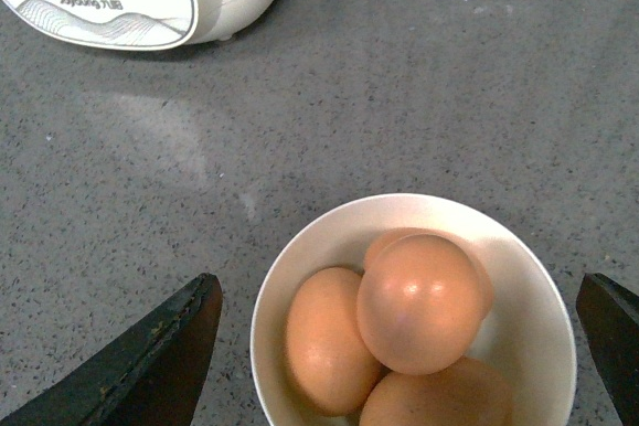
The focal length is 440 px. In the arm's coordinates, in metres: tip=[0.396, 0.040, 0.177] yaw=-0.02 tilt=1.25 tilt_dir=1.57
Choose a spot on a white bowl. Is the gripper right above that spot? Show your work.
White bowl: at (546, 330)
Spot straight below the gripper: (386, 370)
Gap right in the picture ~ 0.062 m
Gap up in the picture ~ 0.019 m
Picture right, in the arm's axes = (cos(yaw), sin(yaw)) = (cos(-0.02), sin(-0.02)) = (1.000, -0.020)
Picture up, in the arm's axes = (-sin(yaw), cos(yaw)) = (0.020, 1.000)
Move = gap right * picture right + gap up * picture up = 0.062 * (1.000, -0.020) + 0.019 * (0.020, 1.000) = (0.062, 0.018) m
Target = tip + move = (0.396, 0.040) + (0.062, 0.018) = (0.458, 0.058) m
Length of the move = sqrt(0.062**2 + 0.018**2) = 0.065 m
Lined up (within 0.02 m)? 0.065 >= 0.02, so no
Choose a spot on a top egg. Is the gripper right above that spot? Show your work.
Top egg: at (423, 304)
Spot straight below the gripper: (386, 370)
Gap right in the picture ~ 0.012 m
Gap up in the picture ~ 0.011 m
Picture right, in the arm's axes = (cos(yaw), sin(yaw)) = (cos(-0.02), sin(-0.02)) = (1.000, -0.020)
Picture up, in the arm's axes = (-sin(yaw), cos(yaw)) = (0.020, 1.000)
Move = gap right * picture right + gap up * picture up = 0.012 * (1.000, -0.020) + 0.011 * (0.020, 1.000) = (0.012, 0.011) m
Target = tip + move = (0.396, 0.040) + (0.012, 0.011) = (0.408, 0.051) m
Length of the move = sqrt(0.012**2 + 0.011**2) = 0.016 m
Lined up (within 0.02 m)? 0.016 < 0.02, so yes
